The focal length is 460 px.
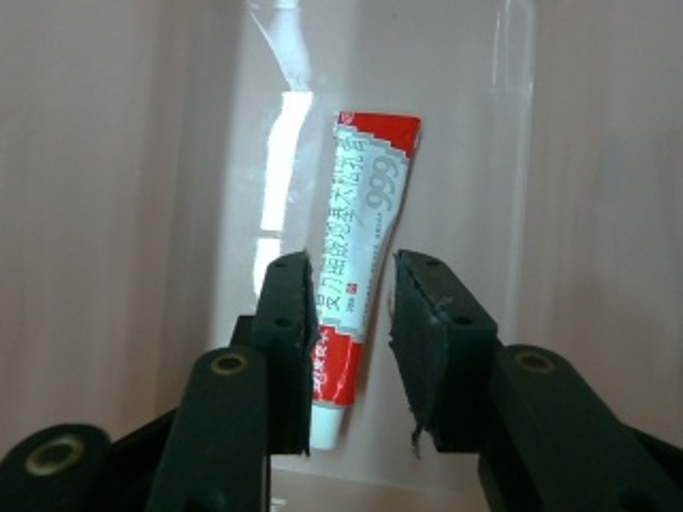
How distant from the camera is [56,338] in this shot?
14.0 centimetres

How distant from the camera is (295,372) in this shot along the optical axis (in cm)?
7.8

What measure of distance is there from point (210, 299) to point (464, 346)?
0.454ft

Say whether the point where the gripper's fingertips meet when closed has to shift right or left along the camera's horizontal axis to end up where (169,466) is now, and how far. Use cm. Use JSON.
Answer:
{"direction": "left", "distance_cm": 2.3}

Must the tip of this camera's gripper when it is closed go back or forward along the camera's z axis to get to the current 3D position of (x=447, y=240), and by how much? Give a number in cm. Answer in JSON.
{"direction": "forward", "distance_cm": 7.0}

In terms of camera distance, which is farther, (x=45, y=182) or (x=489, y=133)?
(x=489, y=133)

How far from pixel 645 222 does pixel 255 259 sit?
151mm

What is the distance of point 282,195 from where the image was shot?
0.19 m

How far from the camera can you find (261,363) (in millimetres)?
72

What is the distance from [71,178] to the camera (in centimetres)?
14.2

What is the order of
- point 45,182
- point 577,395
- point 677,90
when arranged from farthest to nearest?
1. point 677,90
2. point 45,182
3. point 577,395

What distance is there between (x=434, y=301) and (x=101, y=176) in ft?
0.41

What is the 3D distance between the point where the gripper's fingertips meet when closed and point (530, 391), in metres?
0.05

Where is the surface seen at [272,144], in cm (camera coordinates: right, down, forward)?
(-2.9, -4.7, 19.3)

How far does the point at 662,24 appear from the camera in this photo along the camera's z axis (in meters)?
0.18

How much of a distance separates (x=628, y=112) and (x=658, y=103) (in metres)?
0.01

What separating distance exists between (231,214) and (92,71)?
0.07 meters

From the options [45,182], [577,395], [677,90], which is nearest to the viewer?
[577,395]

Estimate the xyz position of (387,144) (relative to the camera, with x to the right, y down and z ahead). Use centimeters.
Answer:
(1.7, -4.3, 18.1)

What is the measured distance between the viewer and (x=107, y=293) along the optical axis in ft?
0.54

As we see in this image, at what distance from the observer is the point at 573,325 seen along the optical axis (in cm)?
17.9

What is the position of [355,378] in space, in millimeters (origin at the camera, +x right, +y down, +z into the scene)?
(5, 45, 169)

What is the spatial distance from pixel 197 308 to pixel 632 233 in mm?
173

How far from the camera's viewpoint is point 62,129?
0.14 metres

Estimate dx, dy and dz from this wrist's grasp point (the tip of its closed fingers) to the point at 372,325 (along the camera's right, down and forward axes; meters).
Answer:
(0.009, 0.020, 0.071)

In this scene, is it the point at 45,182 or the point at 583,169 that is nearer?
the point at 45,182

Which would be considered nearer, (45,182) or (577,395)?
(577,395)
